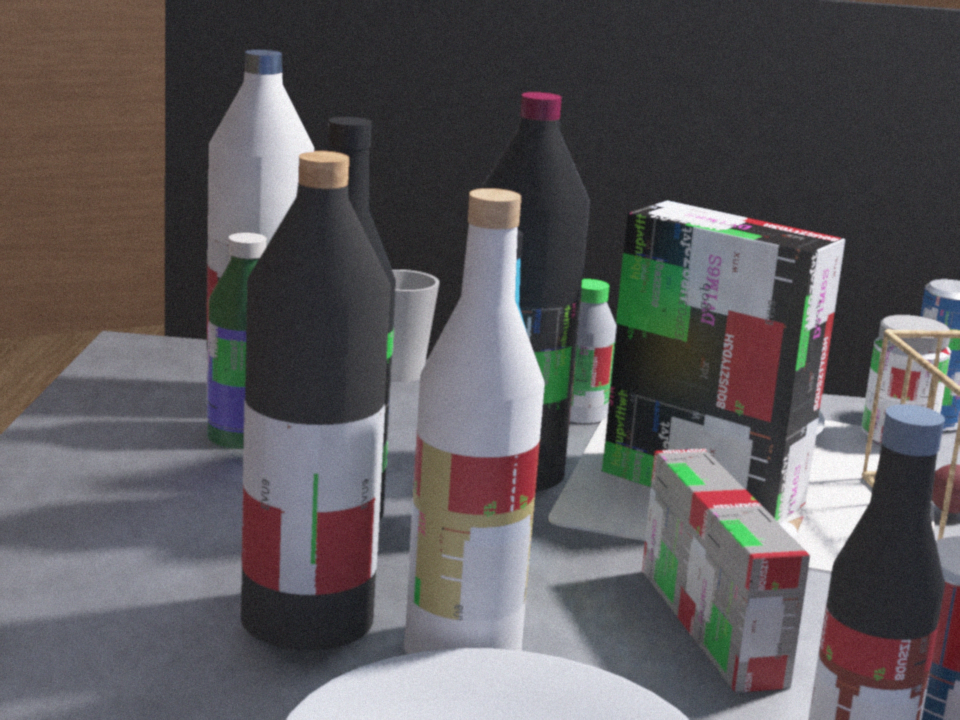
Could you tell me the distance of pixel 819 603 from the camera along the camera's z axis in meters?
1.121

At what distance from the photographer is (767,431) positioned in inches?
47.83

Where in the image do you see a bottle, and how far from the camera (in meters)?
[314,420], 0.959 meters

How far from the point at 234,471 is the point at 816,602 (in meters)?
0.468

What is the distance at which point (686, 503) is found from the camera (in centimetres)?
106.5

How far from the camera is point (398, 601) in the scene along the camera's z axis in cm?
108.2

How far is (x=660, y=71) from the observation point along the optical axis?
1728 millimetres

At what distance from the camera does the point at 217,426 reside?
131.4 centimetres

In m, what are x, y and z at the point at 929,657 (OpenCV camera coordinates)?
(0.242, 0.160, 0.852)

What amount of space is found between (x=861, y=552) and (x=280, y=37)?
1101mm

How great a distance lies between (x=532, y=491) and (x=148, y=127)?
3056mm

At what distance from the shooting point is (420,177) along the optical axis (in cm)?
178.6

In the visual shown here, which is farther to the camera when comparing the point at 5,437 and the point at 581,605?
the point at 5,437

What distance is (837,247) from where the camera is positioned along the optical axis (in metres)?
1.198

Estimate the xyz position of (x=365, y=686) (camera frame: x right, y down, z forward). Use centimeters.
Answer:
(-6.8, 19.3, 93.7)

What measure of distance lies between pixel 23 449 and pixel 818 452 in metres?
0.676

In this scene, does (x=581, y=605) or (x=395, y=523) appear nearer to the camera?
(x=581, y=605)

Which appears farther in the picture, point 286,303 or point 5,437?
point 5,437
